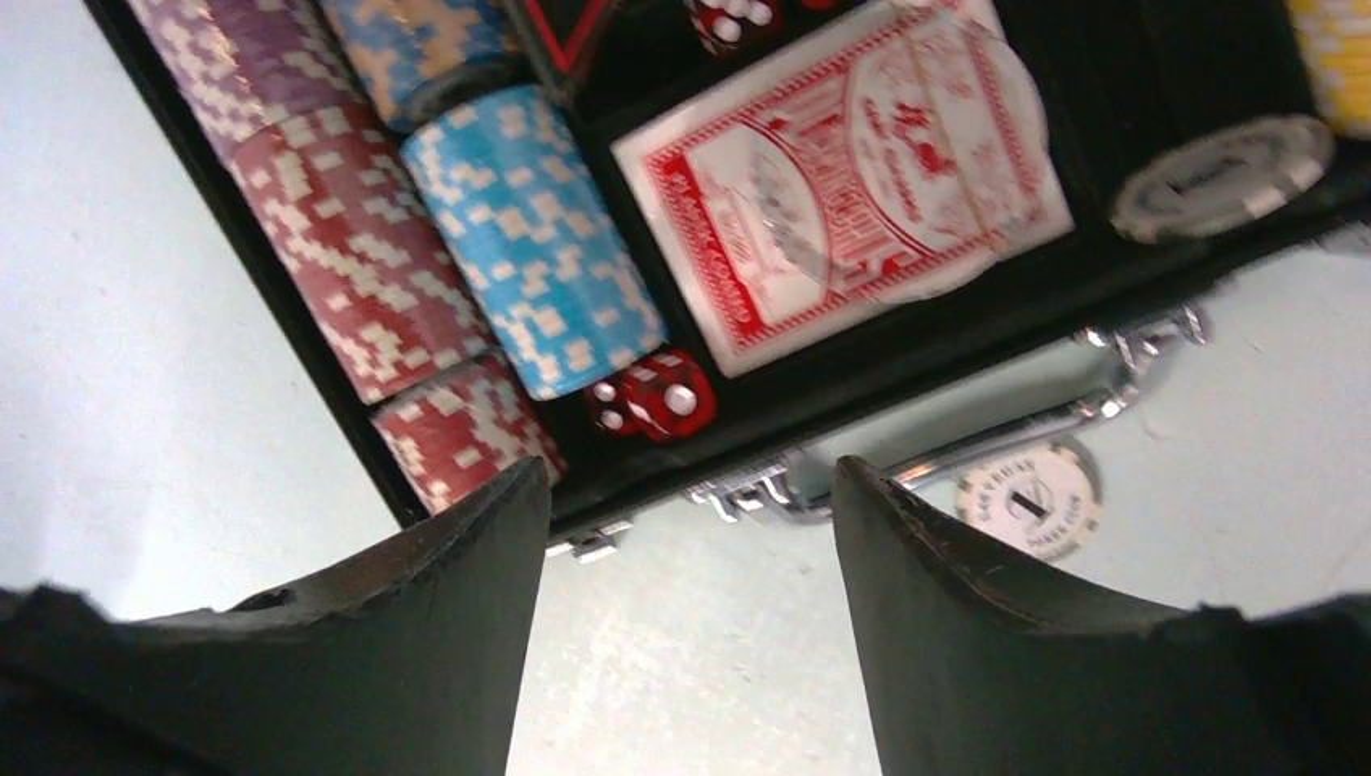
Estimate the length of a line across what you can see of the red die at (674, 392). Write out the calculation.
Actual size ≈ 2.1 cm
Edge pixels: (632, 414), (705, 377)
Apparent size = √((705 − 632)² + (414 − 377)²) = 82 px
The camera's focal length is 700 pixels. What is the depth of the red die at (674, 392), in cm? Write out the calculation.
Depth = focal length × actual size / apparent size = 700 × 2.1 / 82 = 17.9 cm
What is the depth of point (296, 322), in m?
0.188
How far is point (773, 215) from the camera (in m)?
0.166
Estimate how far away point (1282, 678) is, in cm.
3.9
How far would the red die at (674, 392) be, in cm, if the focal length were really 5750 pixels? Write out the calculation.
Depth = focal length × actual size / apparent size = 5750 × 2.1 / 82 = 147.3 cm
